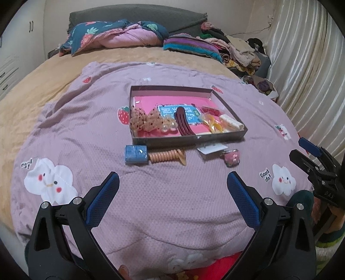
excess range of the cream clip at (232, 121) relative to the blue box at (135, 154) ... 10.0 cm
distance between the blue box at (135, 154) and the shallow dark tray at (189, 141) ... 12.0 cm
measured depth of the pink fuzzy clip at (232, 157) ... 27.2 cm
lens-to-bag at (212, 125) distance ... 35.3 cm
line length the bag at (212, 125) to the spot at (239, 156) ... 11.9 cm
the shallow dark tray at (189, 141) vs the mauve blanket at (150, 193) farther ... the shallow dark tray
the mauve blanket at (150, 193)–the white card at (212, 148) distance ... 16.8 cm
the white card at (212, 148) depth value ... 29.3 cm
